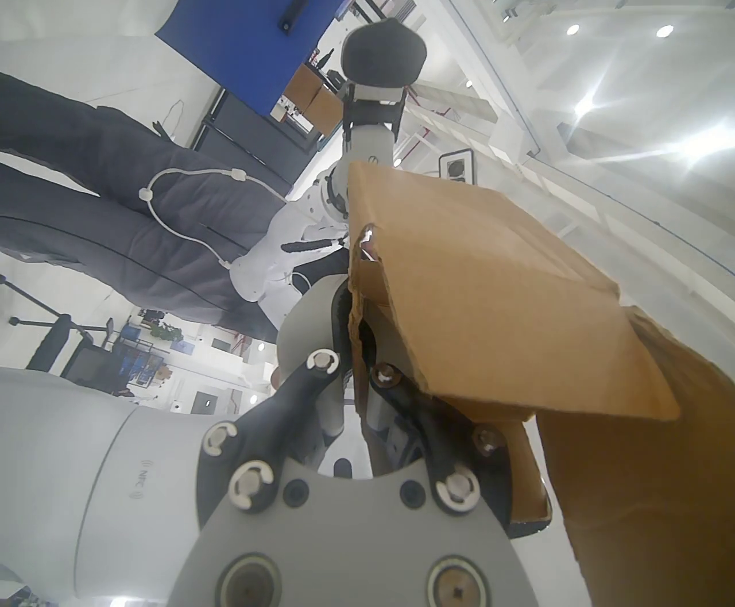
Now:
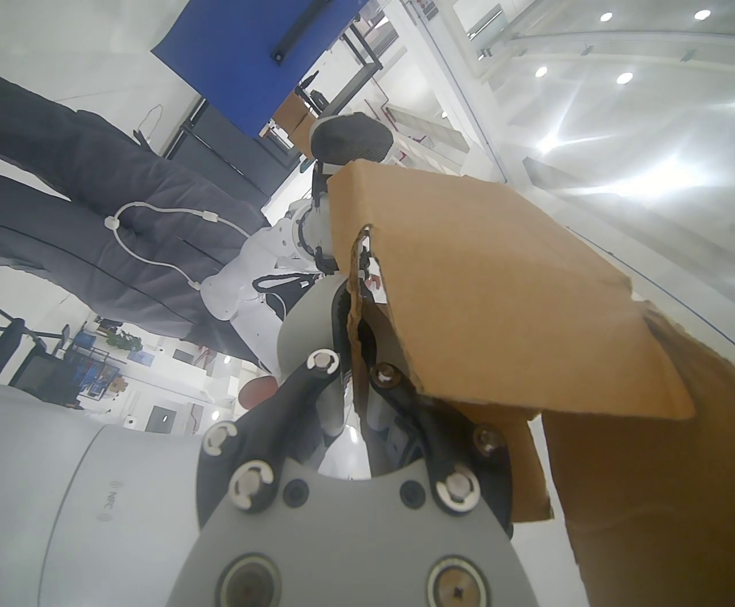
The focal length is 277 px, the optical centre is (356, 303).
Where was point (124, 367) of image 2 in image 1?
[168, 356]
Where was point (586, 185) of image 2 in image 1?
[628, 150]
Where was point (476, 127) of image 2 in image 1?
[504, 94]
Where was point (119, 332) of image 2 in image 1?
[161, 324]
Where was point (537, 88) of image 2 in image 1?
[569, 47]
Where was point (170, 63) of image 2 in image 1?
[178, 46]
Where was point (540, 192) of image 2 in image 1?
[577, 160]
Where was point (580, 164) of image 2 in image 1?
[621, 127]
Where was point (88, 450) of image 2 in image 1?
[119, 430]
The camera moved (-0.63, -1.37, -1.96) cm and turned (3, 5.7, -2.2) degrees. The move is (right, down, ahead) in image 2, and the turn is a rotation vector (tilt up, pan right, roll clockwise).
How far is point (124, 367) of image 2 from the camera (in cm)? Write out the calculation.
Same point in image 1: (168, 356)
Lens distortion: too large to triangulate
Depth ≈ 418.4 cm
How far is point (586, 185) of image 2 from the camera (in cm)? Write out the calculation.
Same point in image 1: (628, 150)
Lens distortion: too large to triangulate
Depth ≈ 430.6 cm
